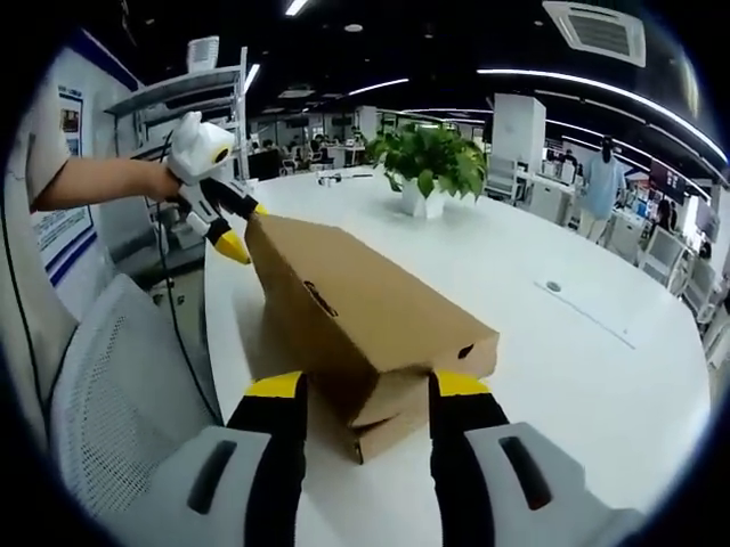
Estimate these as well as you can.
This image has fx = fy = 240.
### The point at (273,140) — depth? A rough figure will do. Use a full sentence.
The distance between the lens and the point at (273,140) is 5565 millimeters.

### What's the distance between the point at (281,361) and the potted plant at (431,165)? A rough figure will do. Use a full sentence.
The point at (281,361) and the potted plant at (431,165) sit about 592 millimeters from each other.

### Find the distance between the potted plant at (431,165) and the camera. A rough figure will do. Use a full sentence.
Judging by eye, the potted plant at (431,165) is 601 millimeters from the camera.

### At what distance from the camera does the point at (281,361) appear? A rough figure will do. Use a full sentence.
Along the camera's viewing axis, the point at (281,361) is 274 millimeters out.

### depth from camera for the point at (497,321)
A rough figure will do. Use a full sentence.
Judging by eye, the point at (497,321) is 330 millimeters from the camera.

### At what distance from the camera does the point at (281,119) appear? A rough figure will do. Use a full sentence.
The point at (281,119) sits 5402 millimeters from the camera.

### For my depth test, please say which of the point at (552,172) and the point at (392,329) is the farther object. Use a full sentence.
Comparing the point at (392,329) and the point at (552,172), the more distant object is the point at (552,172).

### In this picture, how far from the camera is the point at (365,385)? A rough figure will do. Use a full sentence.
The point at (365,385) sits 101 millimeters from the camera.

